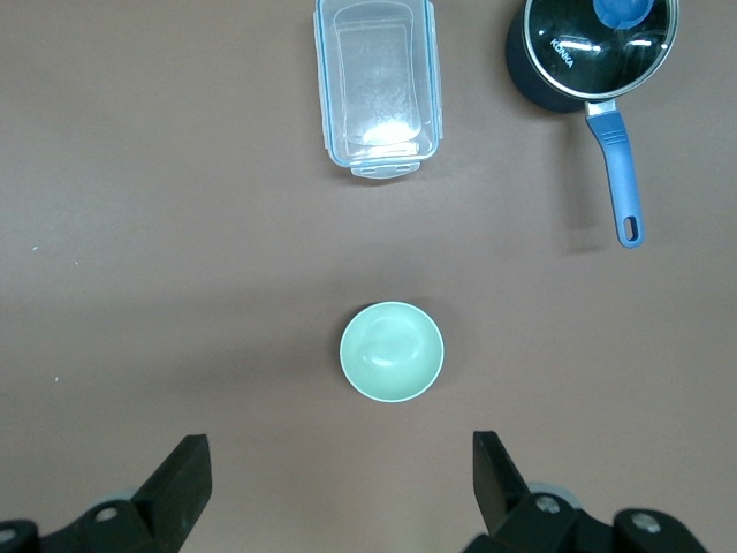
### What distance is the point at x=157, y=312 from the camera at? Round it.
~0.62 metres

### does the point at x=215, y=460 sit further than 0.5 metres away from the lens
Yes

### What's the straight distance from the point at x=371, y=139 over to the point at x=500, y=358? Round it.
~0.35 metres

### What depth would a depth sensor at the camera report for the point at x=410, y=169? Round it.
~0.56 metres

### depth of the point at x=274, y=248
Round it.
~0.61 metres

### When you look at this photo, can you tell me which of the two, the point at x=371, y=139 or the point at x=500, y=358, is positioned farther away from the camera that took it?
The point at x=500, y=358

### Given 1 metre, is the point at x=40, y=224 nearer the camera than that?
Yes

